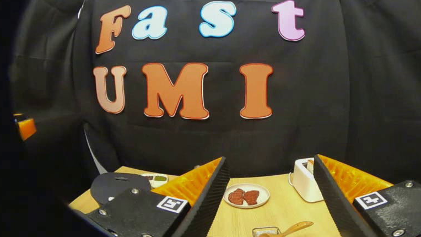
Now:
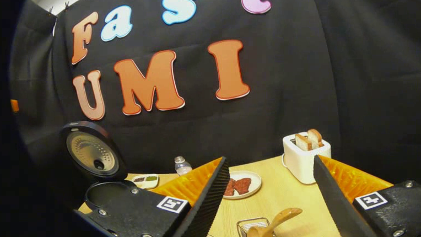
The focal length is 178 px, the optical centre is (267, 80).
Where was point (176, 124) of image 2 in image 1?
[196, 133]
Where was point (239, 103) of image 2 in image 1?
[260, 124]
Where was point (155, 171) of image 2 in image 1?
[164, 172]
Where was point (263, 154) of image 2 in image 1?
[273, 171]
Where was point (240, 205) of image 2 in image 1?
[248, 214]
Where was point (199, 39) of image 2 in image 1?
[232, 57]
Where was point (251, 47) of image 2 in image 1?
[279, 73]
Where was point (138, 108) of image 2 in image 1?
[160, 112]
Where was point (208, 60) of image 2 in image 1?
[238, 79]
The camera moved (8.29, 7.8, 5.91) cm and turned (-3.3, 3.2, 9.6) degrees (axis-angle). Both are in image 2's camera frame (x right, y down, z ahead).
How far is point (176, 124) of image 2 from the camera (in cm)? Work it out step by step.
In image 1: (196, 133)
Lens distortion: too large to triangulate
Estimated depth ~ 73.0 cm
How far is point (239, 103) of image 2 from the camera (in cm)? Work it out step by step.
In image 1: (260, 124)
Lens distortion: too large to triangulate
Estimated depth ~ 81.3 cm
